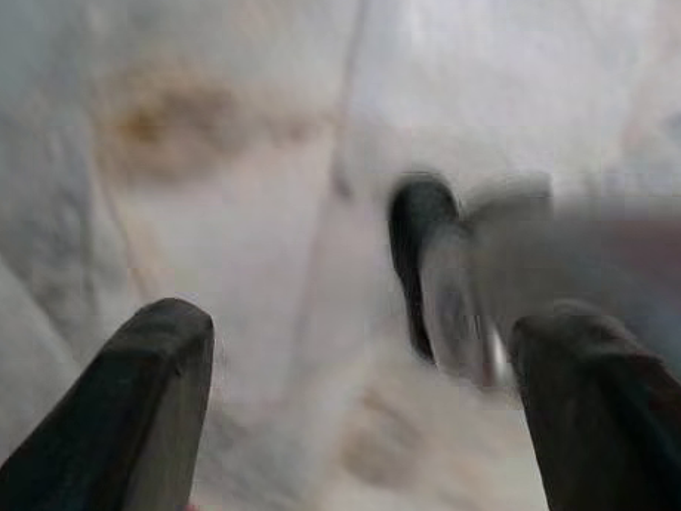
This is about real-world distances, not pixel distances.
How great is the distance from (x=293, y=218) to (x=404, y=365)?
19.4 centimetres

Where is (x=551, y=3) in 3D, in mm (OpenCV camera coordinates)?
(195, -234, 575)

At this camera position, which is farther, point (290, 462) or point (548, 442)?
point (290, 462)

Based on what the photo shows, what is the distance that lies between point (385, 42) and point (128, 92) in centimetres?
26.0

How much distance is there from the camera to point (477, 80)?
1.919ft

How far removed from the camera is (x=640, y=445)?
0.064 meters

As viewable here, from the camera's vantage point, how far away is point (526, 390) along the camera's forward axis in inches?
3.86

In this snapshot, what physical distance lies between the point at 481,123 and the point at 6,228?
506 mm

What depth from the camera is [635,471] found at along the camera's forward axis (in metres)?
0.064

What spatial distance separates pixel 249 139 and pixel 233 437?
0.323 metres

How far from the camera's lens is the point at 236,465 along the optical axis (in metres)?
0.656

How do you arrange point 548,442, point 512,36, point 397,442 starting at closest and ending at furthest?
1. point 548,442
2. point 512,36
3. point 397,442

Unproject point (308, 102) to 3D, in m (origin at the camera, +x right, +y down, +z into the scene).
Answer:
(-0.033, -0.149, 0.594)

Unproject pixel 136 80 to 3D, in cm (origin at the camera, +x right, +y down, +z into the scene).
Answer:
(-20.5, -17.5, 60.0)

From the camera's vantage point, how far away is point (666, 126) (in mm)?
586

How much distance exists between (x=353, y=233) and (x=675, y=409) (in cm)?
54.6

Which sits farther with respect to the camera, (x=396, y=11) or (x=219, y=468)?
(x=219, y=468)

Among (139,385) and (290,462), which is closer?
(139,385)

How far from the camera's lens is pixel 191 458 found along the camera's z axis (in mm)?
88

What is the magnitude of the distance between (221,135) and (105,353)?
55.2 cm

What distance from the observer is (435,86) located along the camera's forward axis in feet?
1.926

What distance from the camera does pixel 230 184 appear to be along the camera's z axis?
1.994ft

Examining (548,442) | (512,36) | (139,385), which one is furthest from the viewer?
(512,36)
